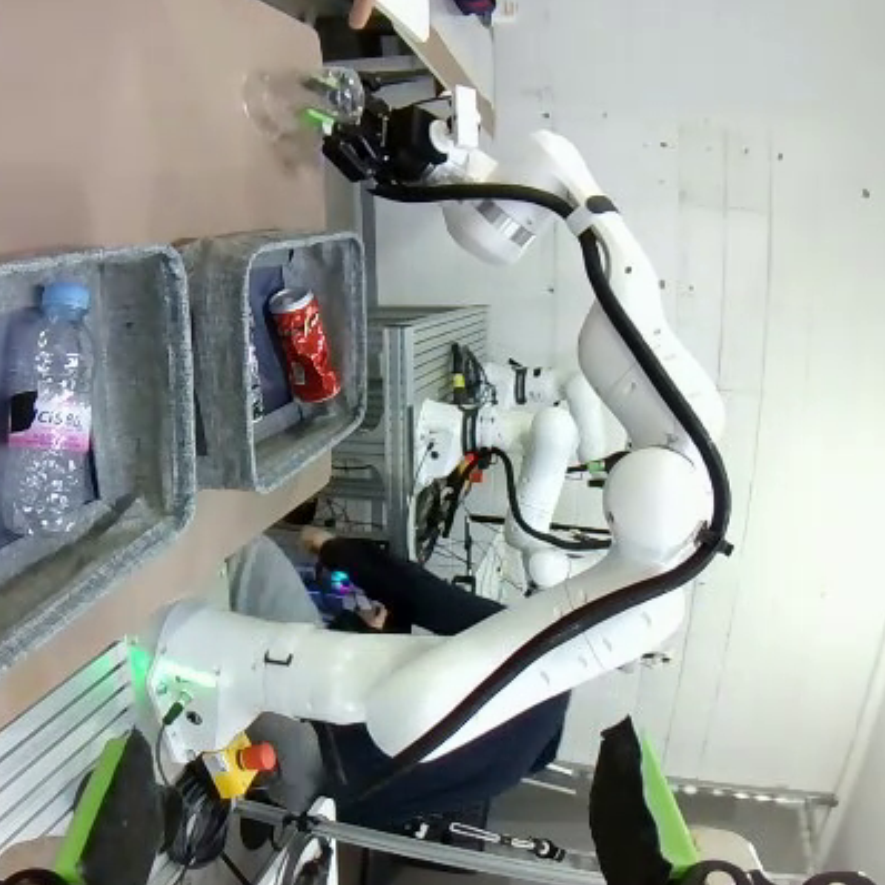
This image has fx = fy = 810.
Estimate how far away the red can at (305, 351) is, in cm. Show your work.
Real span ≈ 13.2 cm
Edge pixels: (289, 290), (320, 402)
Apparent span = √((320 − 289)² + (402 − 290)²) = 116 px
Distance from the camera = focal length × real span ÷ apparent span = 810 × 13.2 ÷ 116 = 92.2 cm
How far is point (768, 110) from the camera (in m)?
2.633
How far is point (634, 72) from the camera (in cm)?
282.0
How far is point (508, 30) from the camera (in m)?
2.963
